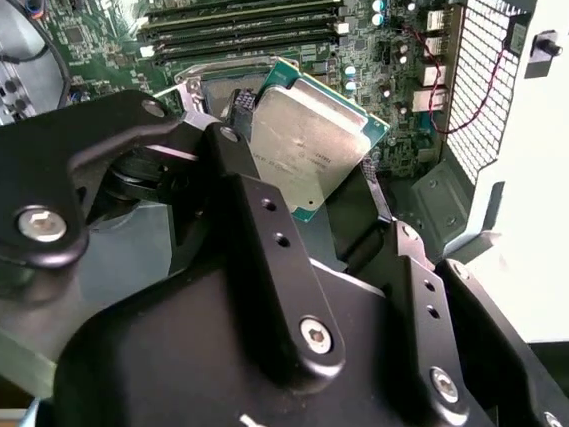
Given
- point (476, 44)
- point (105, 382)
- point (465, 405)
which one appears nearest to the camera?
point (105, 382)

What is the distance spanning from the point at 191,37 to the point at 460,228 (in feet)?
0.78

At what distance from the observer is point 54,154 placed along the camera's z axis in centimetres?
7.3

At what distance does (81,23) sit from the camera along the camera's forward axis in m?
0.30

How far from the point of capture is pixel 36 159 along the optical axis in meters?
0.07

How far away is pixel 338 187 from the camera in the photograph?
0.522ft

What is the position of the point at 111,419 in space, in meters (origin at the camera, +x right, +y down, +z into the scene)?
(-0.022, 0.026, 0.048)

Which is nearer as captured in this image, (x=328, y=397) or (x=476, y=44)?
(x=328, y=397)

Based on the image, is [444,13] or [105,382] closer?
[105,382]

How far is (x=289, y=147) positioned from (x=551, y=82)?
0.12 meters

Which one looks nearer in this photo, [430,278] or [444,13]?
[430,278]

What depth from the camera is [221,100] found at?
33.4cm

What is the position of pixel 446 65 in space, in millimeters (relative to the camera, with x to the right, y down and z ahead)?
(118, -108, 293)

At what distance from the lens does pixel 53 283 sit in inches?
2.39

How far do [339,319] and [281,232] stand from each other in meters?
0.02

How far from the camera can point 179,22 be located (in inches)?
11.61

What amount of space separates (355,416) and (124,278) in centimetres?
28.9

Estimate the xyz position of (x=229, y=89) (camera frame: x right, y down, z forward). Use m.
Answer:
(-0.046, -0.103, 0.329)

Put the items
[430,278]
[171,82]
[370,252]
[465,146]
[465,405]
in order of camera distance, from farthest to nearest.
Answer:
[171,82] > [465,146] > [370,252] > [430,278] > [465,405]

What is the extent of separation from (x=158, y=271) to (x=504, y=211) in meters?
0.25

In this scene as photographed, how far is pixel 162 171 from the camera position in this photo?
0.10 meters

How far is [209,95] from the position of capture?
331 millimetres

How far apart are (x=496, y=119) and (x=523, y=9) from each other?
5.4 centimetres
